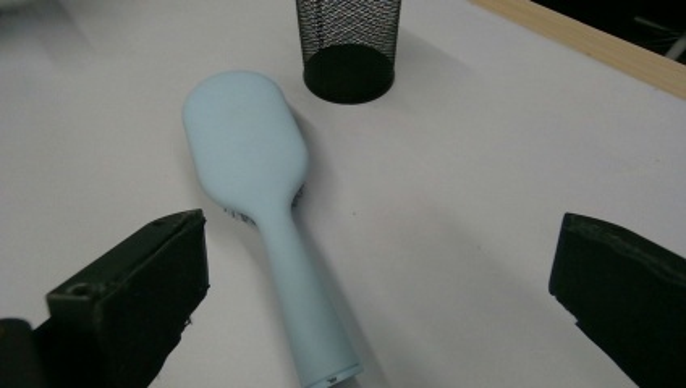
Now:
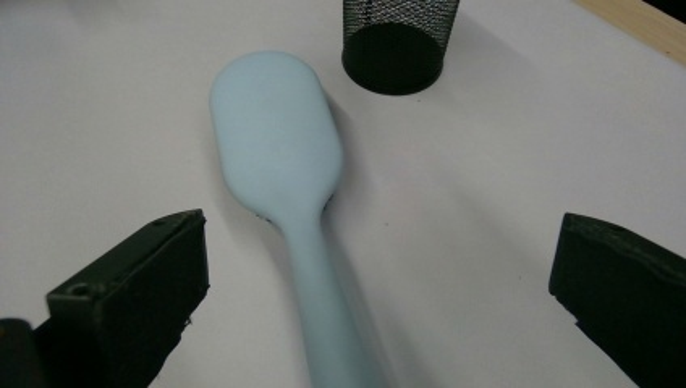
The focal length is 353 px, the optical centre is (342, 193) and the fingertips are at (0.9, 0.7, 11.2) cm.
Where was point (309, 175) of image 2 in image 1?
[278, 171]
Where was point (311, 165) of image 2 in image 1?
[279, 163]
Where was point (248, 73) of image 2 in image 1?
[217, 89]
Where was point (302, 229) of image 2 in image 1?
[274, 219]
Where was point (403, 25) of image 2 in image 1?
[354, 44]
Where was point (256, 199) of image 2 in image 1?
[231, 197]
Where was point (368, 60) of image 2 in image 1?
[325, 75]
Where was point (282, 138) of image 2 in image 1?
[251, 141]
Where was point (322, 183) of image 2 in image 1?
[290, 178]
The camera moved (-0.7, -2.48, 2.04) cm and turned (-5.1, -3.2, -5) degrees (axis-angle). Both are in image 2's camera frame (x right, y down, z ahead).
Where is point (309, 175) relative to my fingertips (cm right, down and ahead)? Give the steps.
In image 1: (278, 171)
Lens distortion: small
With the camera's turn undone = (278, 171) rotated by (5.1, 3.2, 5) degrees = (301, 135)
Parallax in y = 135 - 175 = -40 px
Pixels from centre = 135 - 193 = -58 px
Depth = (focal length * move down - pixels from centre * move ahead) / parallax = (353 * (-2.48) - (-58) * 2.04) / (-40) = (-875.44 - (-118.32)) / (-40) = -757.12 / (-40) = 18.9 cm
Right of the camera = (x - centre x) * depth / focal length = (309 - 342) * 18.9 / 353 = -1.8 cm
Down from the camera = (y - centre y) * depth / focal length = (175 - 193) * 18.9 / 353 = -1.0 cm
Offset = (right, down, depth) - fingertips = (-1.8, -1.0, 18.9) - (0.9, 0.7, 11.2) = (-2.7, -1.7, 7.7) cm
Is that point where the fingertips would close? no
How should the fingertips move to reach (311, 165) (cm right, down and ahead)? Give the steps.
In image 1: (279, 163)
Lens distortion: small
With the camera's turn undone = (279, 163) rotated by (5.1, 3.2, 5) degrees = (303, 127)
Parallax in y = 127 - 165 = -38 px
Pixels from centre = 127 - 193 = -66 px
Depth = (focal length * move down - pixels from centre * move ahead) / parallax = (353 * (-2.48) - (-66) * 2.04) / (-38) = (-875.44 - (-134.64)) / (-38) = -740.8 / (-38) = 19.5 cm
Right of the camera = (x - centre x) * depth / focal length = (311 - 342) * 19.5 / 353 = -1.7 cm
Down from the camera = (y - centre y) * depth / focal length = (165 - 193) * 19.5 / 353 = -1.5 cm
Offset = (right, down, depth) - fingertips = (-1.7, -1.5, 19.5) - (0.9, 0.7, 11.2) = (-2.6, -2.2, 8.3) cm
Is that point where the fingertips would close? no
